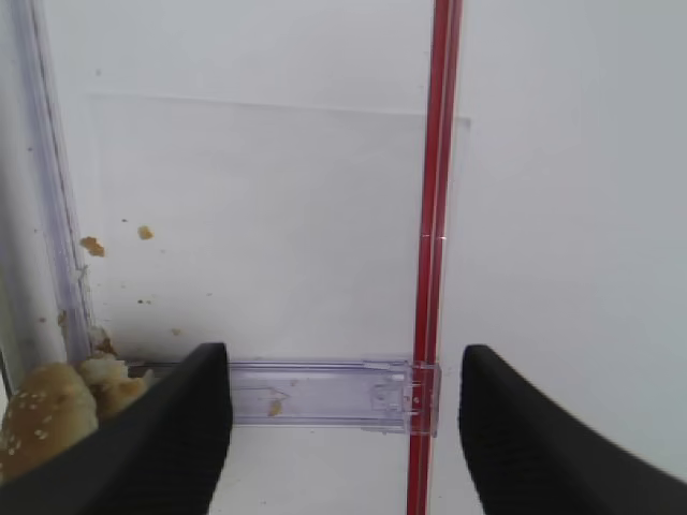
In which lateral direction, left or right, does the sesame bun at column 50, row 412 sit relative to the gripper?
Left.
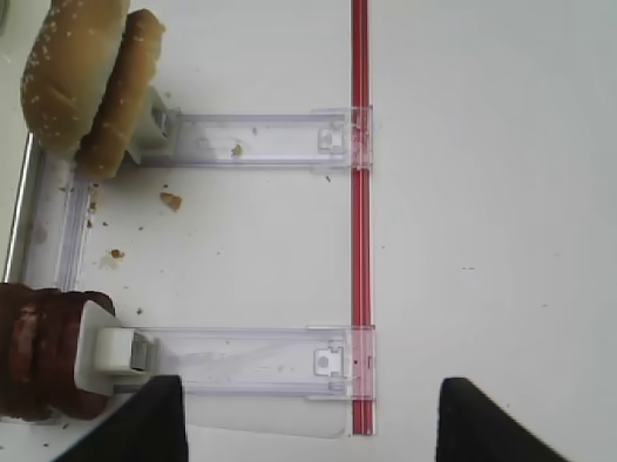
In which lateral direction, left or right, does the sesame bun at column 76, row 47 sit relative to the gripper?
Left.
